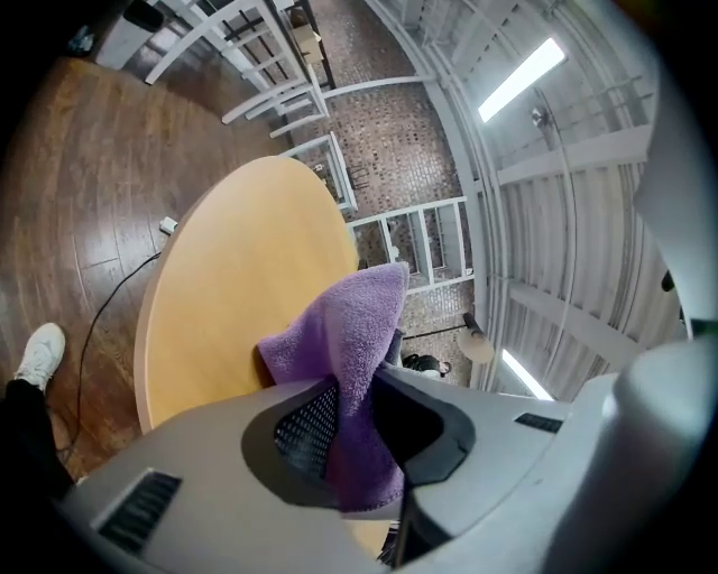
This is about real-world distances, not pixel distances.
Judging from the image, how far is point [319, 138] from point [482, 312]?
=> 3.5 meters
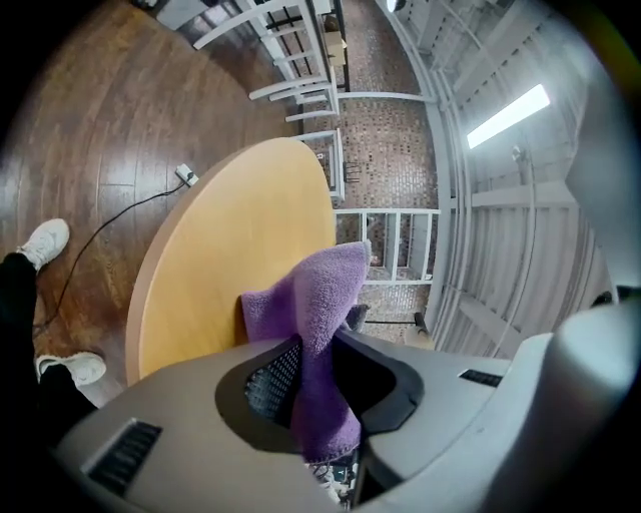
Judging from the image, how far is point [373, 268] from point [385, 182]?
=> 1.4 meters
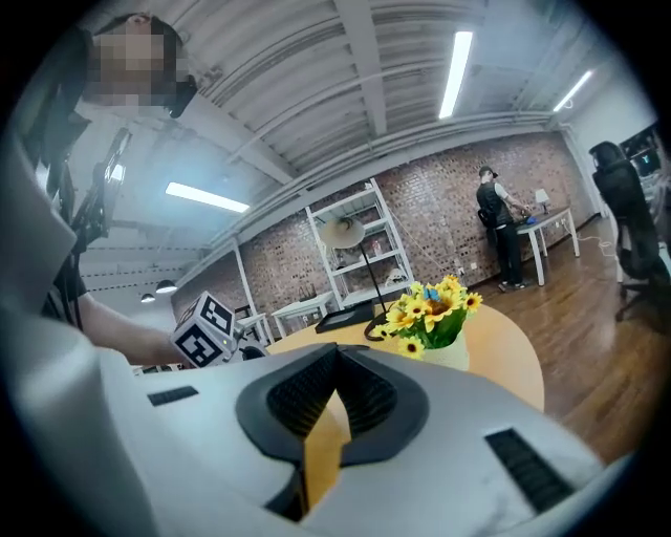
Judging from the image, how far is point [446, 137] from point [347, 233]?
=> 3.1 meters
